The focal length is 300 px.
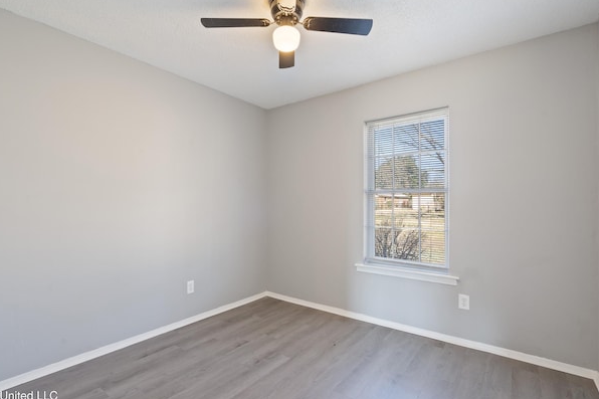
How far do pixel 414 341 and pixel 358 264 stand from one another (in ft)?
2.90

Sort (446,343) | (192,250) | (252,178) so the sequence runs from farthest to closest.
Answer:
(252,178) → (192,250) → (446,343)

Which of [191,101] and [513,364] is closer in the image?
[513,364]

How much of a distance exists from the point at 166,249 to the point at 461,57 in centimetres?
328

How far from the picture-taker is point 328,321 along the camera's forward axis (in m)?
3.16

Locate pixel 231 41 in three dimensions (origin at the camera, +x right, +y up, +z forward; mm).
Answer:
(-551, 1278, 2382)

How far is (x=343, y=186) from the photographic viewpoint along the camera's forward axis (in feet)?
11.0

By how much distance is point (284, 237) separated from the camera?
12.8 ft

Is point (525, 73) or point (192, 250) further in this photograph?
point (192, 250)

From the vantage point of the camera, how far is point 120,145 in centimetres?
256

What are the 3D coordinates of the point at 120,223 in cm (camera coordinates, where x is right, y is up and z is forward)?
(-158, -21, 256)

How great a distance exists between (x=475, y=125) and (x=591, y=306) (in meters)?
1.57

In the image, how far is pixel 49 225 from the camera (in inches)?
84.9

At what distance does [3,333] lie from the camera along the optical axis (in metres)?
1.93

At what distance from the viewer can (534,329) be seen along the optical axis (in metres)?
2.33

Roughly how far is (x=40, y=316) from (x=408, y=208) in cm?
321

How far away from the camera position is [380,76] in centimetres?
305

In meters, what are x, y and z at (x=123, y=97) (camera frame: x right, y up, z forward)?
(-1.57, 0.90, 2.59)

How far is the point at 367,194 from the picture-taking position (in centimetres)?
326

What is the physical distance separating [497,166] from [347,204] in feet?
4.70

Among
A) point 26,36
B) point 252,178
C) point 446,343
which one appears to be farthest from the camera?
point 252,178

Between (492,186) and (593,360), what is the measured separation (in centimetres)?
138
